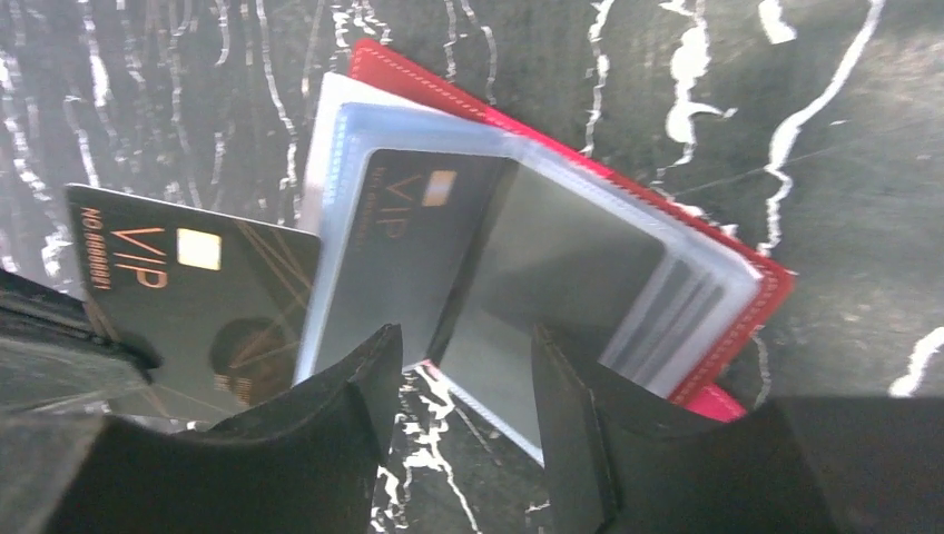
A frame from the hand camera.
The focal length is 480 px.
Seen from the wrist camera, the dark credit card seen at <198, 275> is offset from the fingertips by six centimetres to the left.
